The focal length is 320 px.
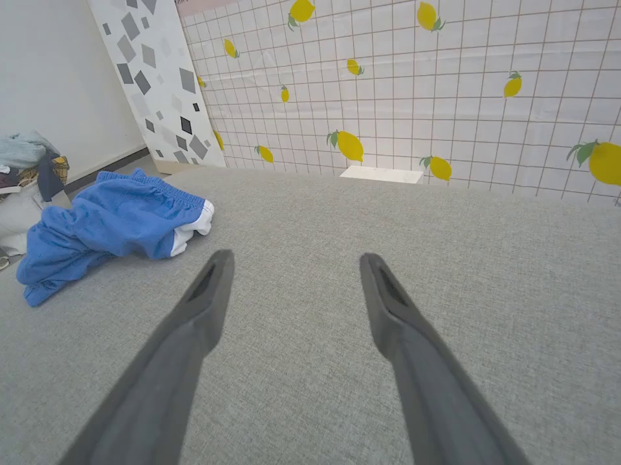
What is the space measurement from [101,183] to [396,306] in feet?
1.124

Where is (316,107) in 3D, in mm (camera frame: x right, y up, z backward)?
(18, 363, -931)

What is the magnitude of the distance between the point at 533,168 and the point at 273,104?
2.345 ft

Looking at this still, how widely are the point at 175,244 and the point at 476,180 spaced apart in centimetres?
75.7

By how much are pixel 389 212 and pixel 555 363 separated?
0.185 metres

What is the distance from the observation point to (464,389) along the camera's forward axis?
0.217ft

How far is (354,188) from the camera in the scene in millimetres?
397

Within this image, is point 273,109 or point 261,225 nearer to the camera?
point 261,225

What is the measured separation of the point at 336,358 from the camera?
19.9cm

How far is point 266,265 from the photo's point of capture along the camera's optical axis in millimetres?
283

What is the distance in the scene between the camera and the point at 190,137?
130.9 centimetres

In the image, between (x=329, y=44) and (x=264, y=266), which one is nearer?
(x=264, y=266)

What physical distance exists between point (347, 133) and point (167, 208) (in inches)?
27.70

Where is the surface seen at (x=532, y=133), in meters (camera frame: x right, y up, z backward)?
(0.468, 0.210, -0.704)

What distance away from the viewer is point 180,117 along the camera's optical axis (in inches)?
49.70

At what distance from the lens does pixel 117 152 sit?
1.789m

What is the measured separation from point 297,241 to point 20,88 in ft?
6.059

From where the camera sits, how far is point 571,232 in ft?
0.887

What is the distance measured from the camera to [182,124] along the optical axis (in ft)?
4.222

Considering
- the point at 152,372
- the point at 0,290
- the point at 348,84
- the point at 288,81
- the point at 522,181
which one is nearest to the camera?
the point at 152,372

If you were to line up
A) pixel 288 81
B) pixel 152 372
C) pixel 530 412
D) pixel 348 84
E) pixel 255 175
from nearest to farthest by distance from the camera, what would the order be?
1. pixel 152 372
2. pixel 530 412
3. pixel 255 175
4. pixel 348 84
5. pixel 288 81

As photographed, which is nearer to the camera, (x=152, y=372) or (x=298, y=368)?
(x=152, y=372)

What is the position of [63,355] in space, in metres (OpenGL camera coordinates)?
(-0.196, -0.098, -0.237)
